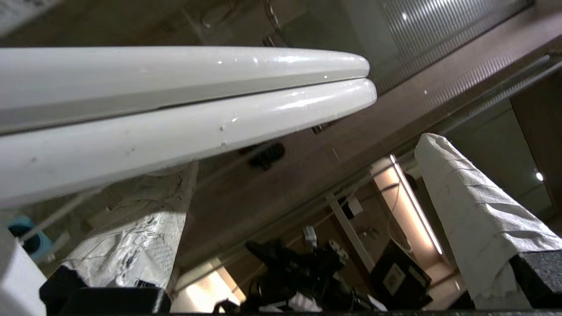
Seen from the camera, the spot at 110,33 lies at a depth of 85.3 centimetres.
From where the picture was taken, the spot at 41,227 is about 68.0 centimetres away.
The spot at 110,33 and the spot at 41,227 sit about 57.7 centimetres from each other.
